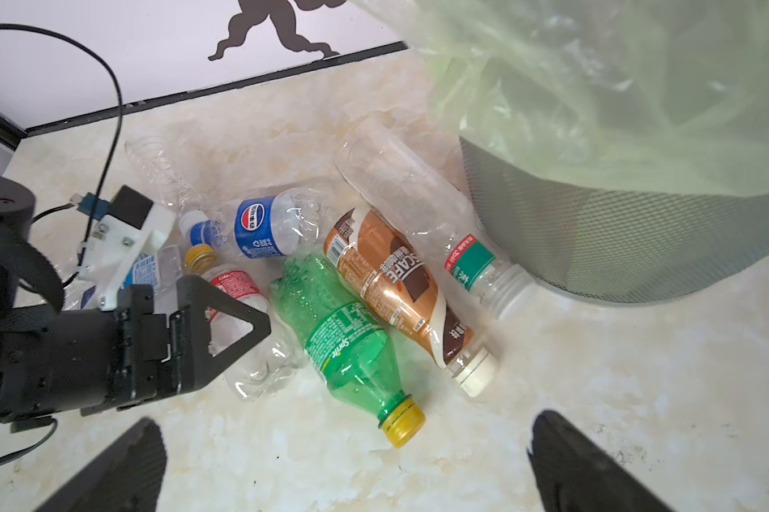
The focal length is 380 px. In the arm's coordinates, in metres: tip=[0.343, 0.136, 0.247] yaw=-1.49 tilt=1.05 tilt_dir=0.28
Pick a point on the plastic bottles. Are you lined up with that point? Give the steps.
Plastic bottles: at (347, 342)
Going straight down, the gripper lands at: (444, 455)
Offset right in the image ≈ -0.055 m
Offset up in the image ≈ 0.068 m
Image right, in the arm's axes = (cos(yaw), sin(yaw)) = (cos(-1.49), sin(-1.49)) = (0.081, -0.997)
Image up, in the arm's axes = (-sin(yaw), cos(yaw)) = (0.997, 0.081)
Move = offset right · image right + offset up · image up = -0.055 · (0.081, -0.997) + 0.068 · (0.997, 0.081) = (0.063, 0.060) m
Target = tip + move = (0.343, 0.136) + (0.063, 0.060) = (0.406, 0.196) m
Length of the move = √(0.063² + 0.060²) = 0.087 m
Lined up (within 0.02 m)? 0.087 ≥ 0.02, so no
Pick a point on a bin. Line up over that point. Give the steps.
Bin: at (641, 241)
Going straight down, the gripper lands at: (444, 455)
Offset right in the image ≈ 0.122 m
Offset up in the image ≈ 0.082 m
Image right, in the arm's axes = (cos(yaw), sin(yaw)) = (cos(-1.49), sin(-1.49)) = (0.081, -0.997)
Image up, in the arm's axes = (-sin(yaw), cos(yaw)) = (0.997, 0.081)
Move = offset right · image right + offset up · image up = 0.122 · (0.081, -0.997) + 0.082 · (0.997, 0.081) = (0.092, -0.115) m
Target = tip + move = (0.343, 0.136) + (0.092, -0.115) = (0.435, 0.021) m
Length of the move = √(0.092² + (-0.115)²) = 0.147 m
Lined up to begin with (within 0.02 m)? 0.147 ≥ 0.02, so no
